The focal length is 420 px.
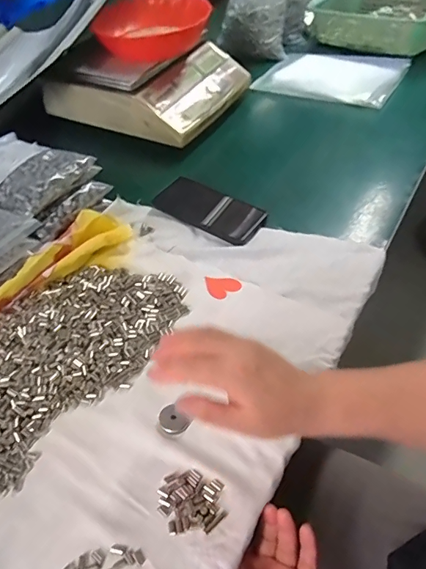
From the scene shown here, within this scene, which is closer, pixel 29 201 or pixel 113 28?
pixel 29 201

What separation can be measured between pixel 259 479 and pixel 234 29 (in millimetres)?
961

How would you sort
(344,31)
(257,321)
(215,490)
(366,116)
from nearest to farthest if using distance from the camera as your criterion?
(215,490), (257,321), (366,116), (344,31)

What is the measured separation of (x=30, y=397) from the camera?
41.9 centimetres

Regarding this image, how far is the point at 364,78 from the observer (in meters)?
0.91

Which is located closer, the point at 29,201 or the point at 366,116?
the point at 29,201

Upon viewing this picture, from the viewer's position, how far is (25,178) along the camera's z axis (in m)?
0.55

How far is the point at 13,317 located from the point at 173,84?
516 mm

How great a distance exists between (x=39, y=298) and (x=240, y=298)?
0.25 m

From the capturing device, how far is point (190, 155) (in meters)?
0.78

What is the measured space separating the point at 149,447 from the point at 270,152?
58.2 cm

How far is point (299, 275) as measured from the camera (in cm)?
53.4

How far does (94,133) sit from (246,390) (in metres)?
0.70

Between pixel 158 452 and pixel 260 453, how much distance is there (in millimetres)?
96

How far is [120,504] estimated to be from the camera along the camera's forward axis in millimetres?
357

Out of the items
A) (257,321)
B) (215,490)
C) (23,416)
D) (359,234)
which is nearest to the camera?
(215,490)

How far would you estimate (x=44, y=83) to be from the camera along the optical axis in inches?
31.90

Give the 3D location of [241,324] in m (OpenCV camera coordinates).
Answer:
(0.033, 0.048, 0.493)

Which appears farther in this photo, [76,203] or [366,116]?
[366,116]

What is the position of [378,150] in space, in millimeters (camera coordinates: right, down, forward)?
(288, -232, 776)

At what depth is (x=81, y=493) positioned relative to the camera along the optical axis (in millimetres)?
364

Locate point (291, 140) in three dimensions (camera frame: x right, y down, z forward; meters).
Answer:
(0.142, -0.261, 0.802)

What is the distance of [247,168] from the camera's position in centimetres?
78.0
